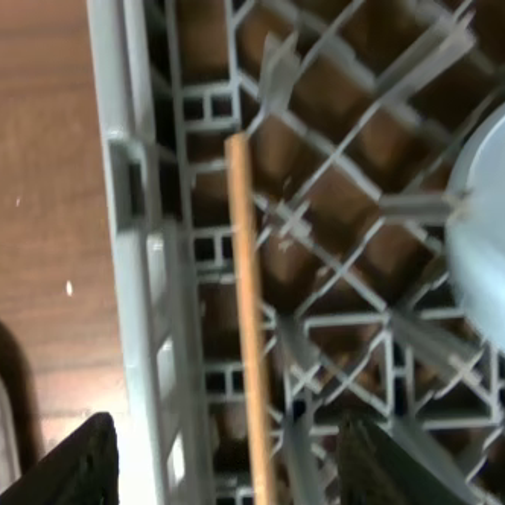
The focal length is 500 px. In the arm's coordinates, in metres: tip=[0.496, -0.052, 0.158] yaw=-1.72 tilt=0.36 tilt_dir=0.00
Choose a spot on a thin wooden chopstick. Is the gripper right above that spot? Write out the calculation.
Thin wooden chopstick: pixel (239, 151)
Going straight down, the gripper lands at: (235, 317)
Gap right in the image ≈ 0.001 m
Gap up in the image ≈ 0.078 m
Image right, in the arm's axes = (cos(yaw), sin(yaw)) = (cos(-1.72), sin(-1.72)) = (-0.149, -0.989)
Image up, in the arm's axes = (-sin(yaw), cos(yaw)) = (0.989, -0.149)
Move = gap right * image right + gap up * image up = 0.001 * (-0.149, -0.989) + 0.078 * (0.989, -0.149) = (0.077, -0.013) m
Goal = tip + move = (0.496, -0.052) + (0.077, -0.013) = (0.573, -0.065) m
Length of the move = sqrt(0.077^2 + (-0.013)^2) = 0.078 m
Lined up (within 0.02 m)? 0.078 >= 0.02, so no
